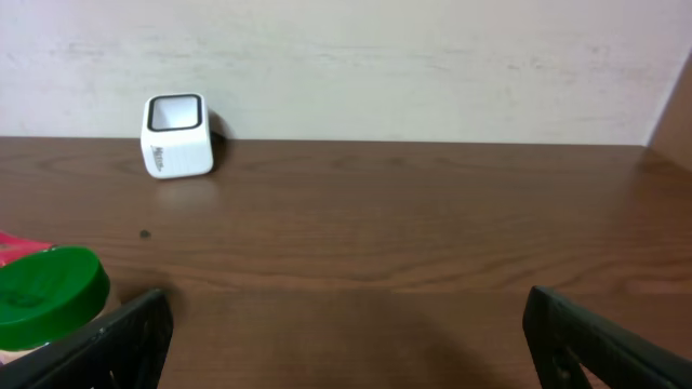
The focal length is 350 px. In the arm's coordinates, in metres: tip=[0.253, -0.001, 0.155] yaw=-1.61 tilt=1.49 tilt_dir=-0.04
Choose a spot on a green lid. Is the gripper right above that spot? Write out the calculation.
Green lid: at (54, 282)
Where the gripper would land: below the picture
Offset right in the picture ≈ -0.176 m
Offset up in the picture ≈ 0.089 m
Picture right, in the arm's axes = (cos(yaw), sin(yaw)) = (cos(-1.61), sin(-1.61)) = (-0.039, -0.999)
Picture up, in the arm's axes = (-sin(yaw), cos(yaw)) = (0.999, -0.039)
Move = offset right · picture right + offset up · picture up = -0.176 · (-0.039, -0.999) + 0.089 · (0.999, -0.039) = (0.096, 0.172) m
Target = tip + move = (0.253, -0.001) + (0.096, 0.172) = (0.349, 0.171) m
Length of the move = √(0.096² + 0.172²) = 0.197 m
Lined up (within 0.02 m)? 0.197 ≥ 0.02, so no
